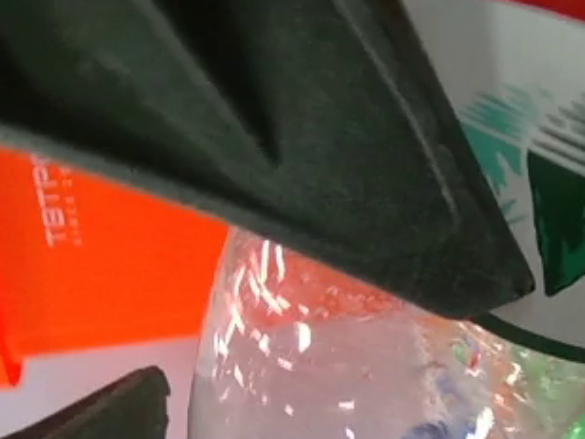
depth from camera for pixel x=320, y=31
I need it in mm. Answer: Approx. 92 millimeters.
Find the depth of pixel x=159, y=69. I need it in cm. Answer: Approx. 10.0 centimeters.
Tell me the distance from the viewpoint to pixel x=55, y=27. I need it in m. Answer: Approx. 0.104 meters.
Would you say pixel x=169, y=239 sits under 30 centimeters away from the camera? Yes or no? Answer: No.
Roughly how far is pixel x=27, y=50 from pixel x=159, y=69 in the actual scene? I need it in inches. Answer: Approx. 0.8 inches.
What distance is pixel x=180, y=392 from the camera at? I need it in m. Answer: Approx. 0.749 meters.
